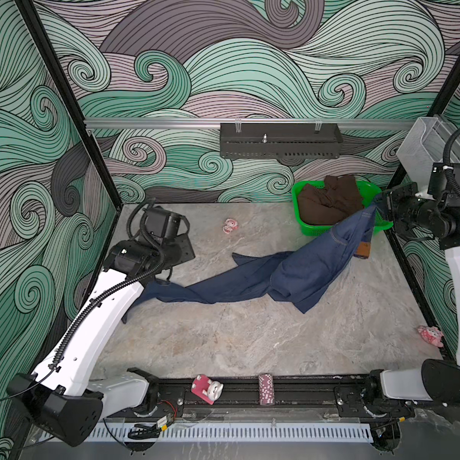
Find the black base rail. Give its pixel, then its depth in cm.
(342, 395), 74.2 cm
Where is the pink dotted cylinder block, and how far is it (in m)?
(266, 386), 0.743 m
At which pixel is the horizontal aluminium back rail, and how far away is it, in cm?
(334, 122), 97.9 cm
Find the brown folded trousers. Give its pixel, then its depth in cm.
(312, 196), 115.9 cm
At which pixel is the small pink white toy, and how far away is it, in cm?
(230, 224), 113.3 cm
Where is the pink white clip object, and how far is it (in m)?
(210, 390), 0.703 m
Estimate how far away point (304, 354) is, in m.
0.83
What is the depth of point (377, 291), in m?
0.98
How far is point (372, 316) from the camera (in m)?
0.92
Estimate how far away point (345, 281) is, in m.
1.00
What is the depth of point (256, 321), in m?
0.91
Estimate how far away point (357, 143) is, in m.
1.06
